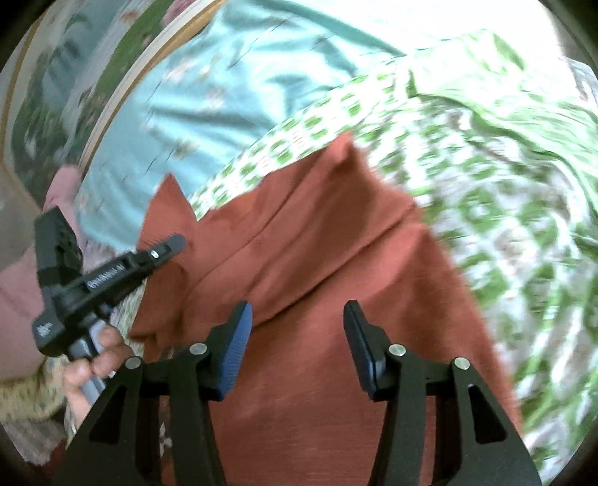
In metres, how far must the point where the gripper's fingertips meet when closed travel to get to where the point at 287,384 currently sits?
0.088

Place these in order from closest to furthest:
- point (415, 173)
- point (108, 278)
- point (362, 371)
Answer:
1. point (362, 371)
2. point (108, 278)
3. point (415, 173)

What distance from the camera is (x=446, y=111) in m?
0.253

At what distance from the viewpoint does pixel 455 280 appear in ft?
0.477

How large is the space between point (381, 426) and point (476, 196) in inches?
8.43

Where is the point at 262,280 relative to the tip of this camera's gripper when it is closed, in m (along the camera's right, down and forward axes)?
(-0.044, 0.006, 0.164)

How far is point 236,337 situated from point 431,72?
0.527 metres

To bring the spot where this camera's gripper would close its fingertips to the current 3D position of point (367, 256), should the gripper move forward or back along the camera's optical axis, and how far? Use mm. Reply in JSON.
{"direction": "forward", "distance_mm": 68}

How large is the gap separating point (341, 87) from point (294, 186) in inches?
9.25

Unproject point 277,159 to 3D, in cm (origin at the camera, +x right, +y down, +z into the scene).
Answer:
(-3.7, -18.0, 44.9)

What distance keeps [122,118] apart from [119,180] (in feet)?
0.597

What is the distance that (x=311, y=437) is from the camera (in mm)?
126

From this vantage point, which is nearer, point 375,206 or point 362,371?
point 362,371

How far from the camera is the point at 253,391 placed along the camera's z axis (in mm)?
189

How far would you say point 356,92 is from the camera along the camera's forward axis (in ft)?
1.183

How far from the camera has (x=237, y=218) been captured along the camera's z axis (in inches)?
16.69

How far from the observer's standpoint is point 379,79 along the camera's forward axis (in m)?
0.341

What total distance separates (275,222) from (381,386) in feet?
1.027

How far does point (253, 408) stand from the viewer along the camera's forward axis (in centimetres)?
17.4

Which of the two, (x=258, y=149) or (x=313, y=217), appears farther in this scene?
(x=258, y=149)

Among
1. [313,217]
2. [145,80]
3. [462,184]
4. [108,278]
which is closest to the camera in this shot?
[108,278]

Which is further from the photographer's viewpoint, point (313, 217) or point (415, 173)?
point (313, 217)

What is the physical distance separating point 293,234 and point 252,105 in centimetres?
30.2

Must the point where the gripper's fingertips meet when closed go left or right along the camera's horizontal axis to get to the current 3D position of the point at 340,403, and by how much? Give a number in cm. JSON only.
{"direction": "right", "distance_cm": 3.1}

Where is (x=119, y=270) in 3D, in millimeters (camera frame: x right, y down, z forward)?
(-123, 16, 126)

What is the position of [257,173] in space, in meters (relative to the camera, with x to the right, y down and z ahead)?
(-0.081, -0.157, 0.470)

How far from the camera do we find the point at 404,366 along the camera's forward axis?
66 mm
